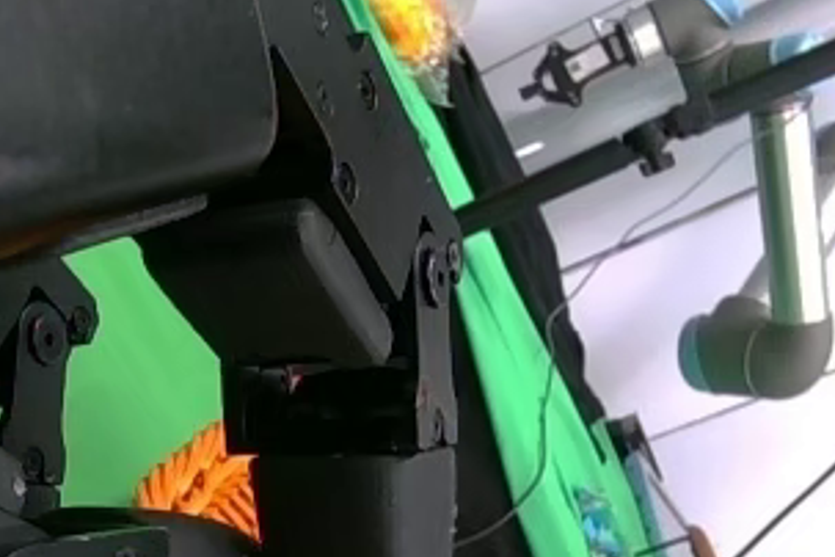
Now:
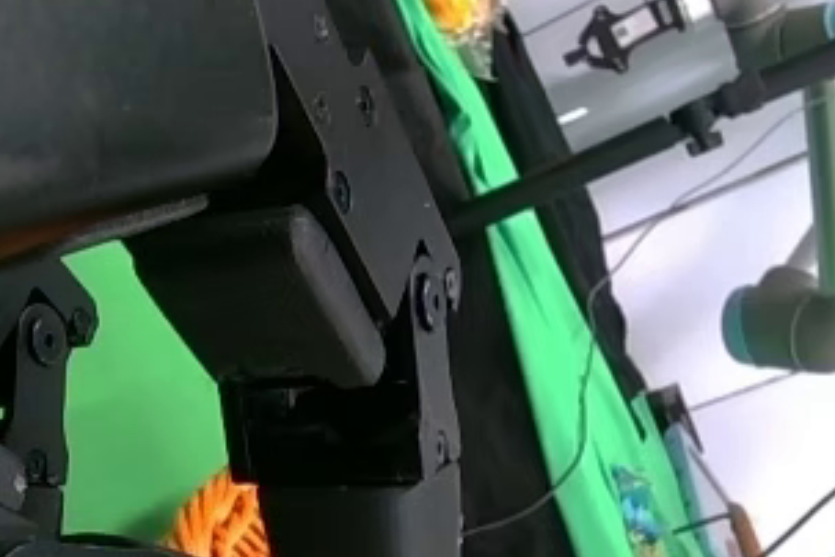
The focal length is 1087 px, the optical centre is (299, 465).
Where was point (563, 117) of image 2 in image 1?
[519, 150]
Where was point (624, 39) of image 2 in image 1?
[577, 74]
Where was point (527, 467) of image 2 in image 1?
[489, 485]
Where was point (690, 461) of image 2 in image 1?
[649, 488]
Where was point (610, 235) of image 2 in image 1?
[564, 268]
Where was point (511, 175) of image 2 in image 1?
[468, 196]
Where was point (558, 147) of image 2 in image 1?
[513, 173]
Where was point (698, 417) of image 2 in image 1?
[656, 446]
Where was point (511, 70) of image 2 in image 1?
[466, 98]
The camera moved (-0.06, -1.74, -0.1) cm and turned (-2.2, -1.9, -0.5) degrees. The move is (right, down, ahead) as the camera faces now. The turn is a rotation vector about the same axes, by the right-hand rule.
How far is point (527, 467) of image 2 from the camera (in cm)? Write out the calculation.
In image 1: (489, 485)
Lens distortion: small
Without the rotation = (489, 485) rotated by (2.2, 1.9, 0.5) degrees = (526, 445)
Parallax in y = 445 - 467 = -22 px
Pixels from centre = 445 - 465 = -20 px
Depth = (focal length * move down - pixels from centre * move ahead) / parallax = (1087 * (-1.74) - (-20) * (-0.1)) / (-22) = (-1891.38 - 2) / (-22) = -1893.38 / (-22) = 86.1 cm
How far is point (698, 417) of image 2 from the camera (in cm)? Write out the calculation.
In image 1: (656, 446)
Lens distortion: small
Without the rotation = (656, 446) rotated by (2.2, 1.9, 0.5) degrees = (697, 407)
Parallax in y = 407 - 417 = -10 px
Pixels from centre = 407 - 465 = -58 px
Depth = (focal length * move down - pixels from centre * move ahead) / parallax = (1087 * (-1.74) - (-58) * (-0.1)) / (-10) = (-1891.38 - 5.8) / (-10) = -1897.18 / (-10) = 189.7 cm
